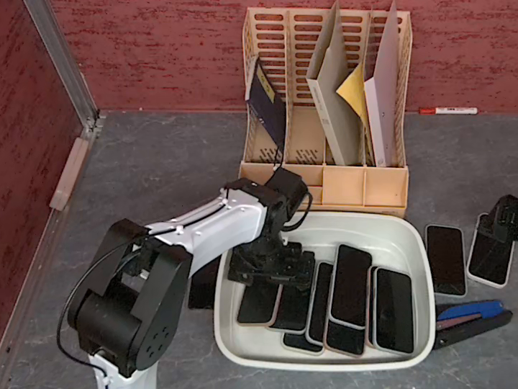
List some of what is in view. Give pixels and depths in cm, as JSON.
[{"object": "beige plastic file organizer", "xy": [329, 183], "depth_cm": 104.3}]
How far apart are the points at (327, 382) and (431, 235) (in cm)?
34.3
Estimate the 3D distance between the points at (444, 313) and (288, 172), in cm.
37.0
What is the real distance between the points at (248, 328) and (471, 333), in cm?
38.4
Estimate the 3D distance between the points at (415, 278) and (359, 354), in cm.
17.2
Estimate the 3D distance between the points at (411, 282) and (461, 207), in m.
0.221
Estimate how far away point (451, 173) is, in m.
1.135
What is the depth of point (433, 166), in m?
1.141
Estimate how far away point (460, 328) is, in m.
0.880
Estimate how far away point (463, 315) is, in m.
0.887
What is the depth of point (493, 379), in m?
0.858
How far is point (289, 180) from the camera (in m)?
0.809
